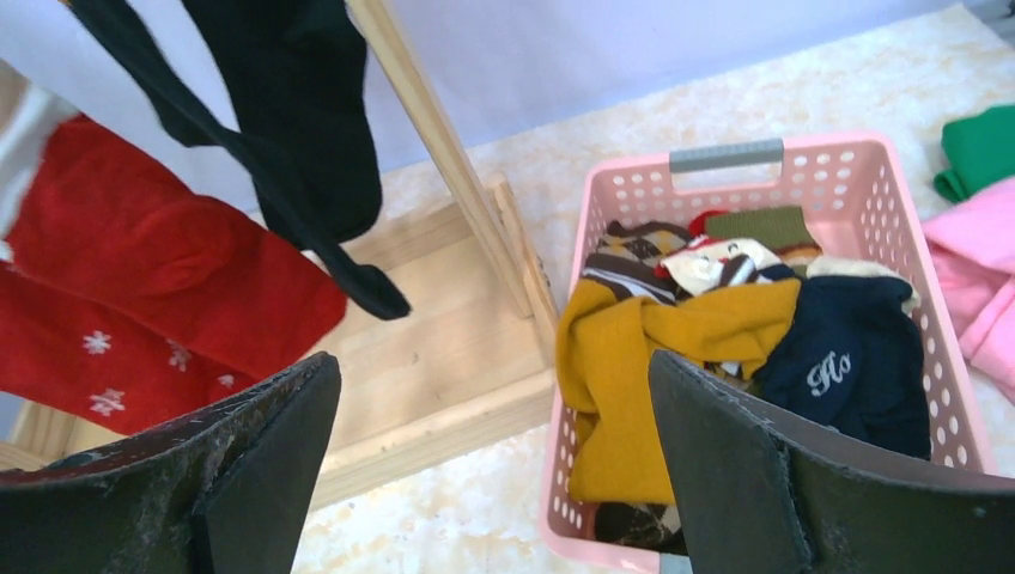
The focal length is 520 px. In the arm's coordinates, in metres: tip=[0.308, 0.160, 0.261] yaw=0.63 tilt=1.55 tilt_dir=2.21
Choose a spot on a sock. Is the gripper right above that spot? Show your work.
Sock: pixel (143, 245)
Where the gripper would land: (618, 534)
Error right in the image ~ -0.170 m
Error up in the image ~ 0.088 m
Image right, in the arm's axes = (cos(yaw), sin(yaw)) = (cos(0.63), sin(0.63)) = (0.808, 0.589)
Image up, in the arm's axes = (-sin(yaw), cos(yaw)) = (-0.589, 0.808)
Move = error right * image right + error up * image up = -0.170 * (0.808, 0.589) + 0.088 * (-0.589, 0.808) = (-0.189, -0.029) m
New position = tip + move = (0.308, 0.160) + (-0.189, -0.029) = (0.119, 0.131) m
Distance to move = sqrt((-0.189)**2 + (-0.029)**2) = 0.191 m
Lined up (within 0.02 m)? 0.191 >= 0.02, so no
